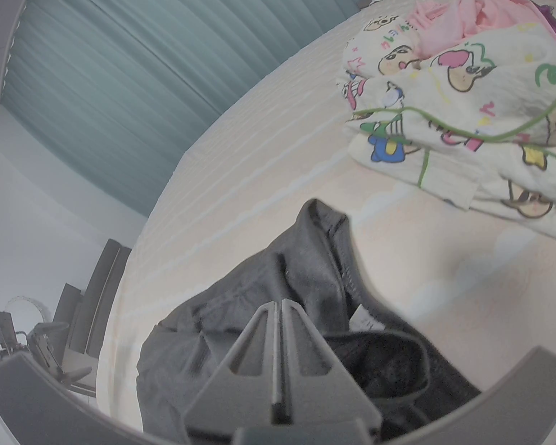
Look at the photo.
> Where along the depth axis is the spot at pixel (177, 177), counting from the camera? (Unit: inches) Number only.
31
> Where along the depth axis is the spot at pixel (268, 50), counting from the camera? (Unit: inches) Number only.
38
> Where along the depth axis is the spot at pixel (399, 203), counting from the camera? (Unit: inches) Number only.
5
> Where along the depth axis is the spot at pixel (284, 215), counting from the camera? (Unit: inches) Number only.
8
